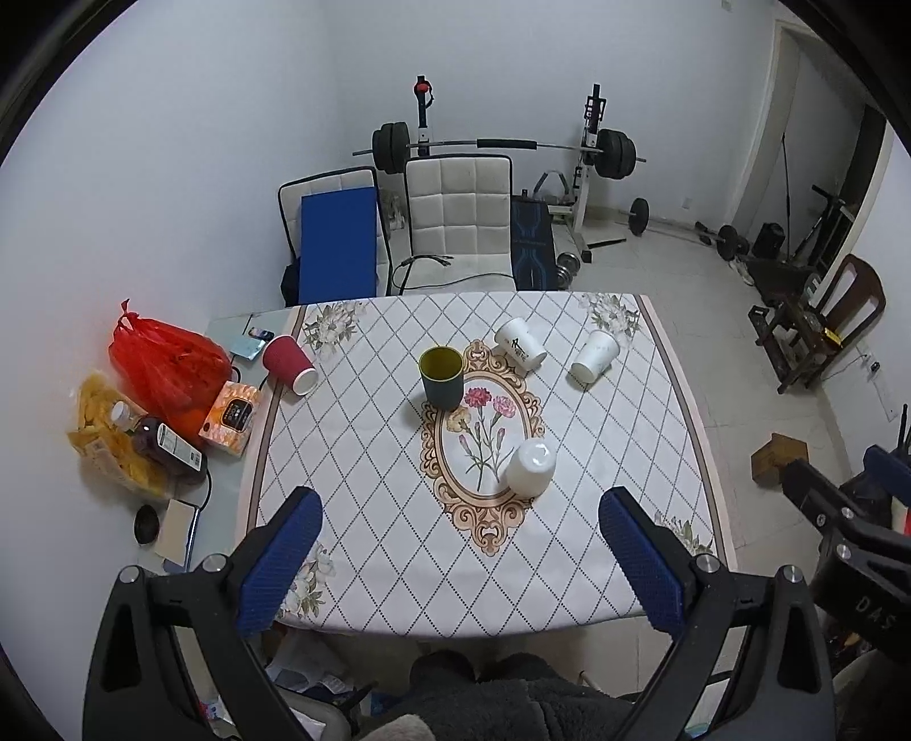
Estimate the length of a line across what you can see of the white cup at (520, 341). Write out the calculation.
Actual size ≈ 10.2 cm
Opposite edges: (504, 325), (541, 362)
Size in pixels = sqrt((541 - 504)^2 + (362 - 325)^2) = 52 px
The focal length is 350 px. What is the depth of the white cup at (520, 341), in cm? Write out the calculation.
Distance from the camera = focal length * actual size / size in pixels = 350 * 10.2 / 52 = 68.7 cm
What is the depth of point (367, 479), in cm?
57.3
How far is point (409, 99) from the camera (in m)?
1.60
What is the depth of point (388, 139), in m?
1.55
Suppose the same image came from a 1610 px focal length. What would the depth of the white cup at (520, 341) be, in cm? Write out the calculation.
Distance from the camera = focal length * actual size / size in pixels = 1610 * 10.2 / 52 = 315.8 cm
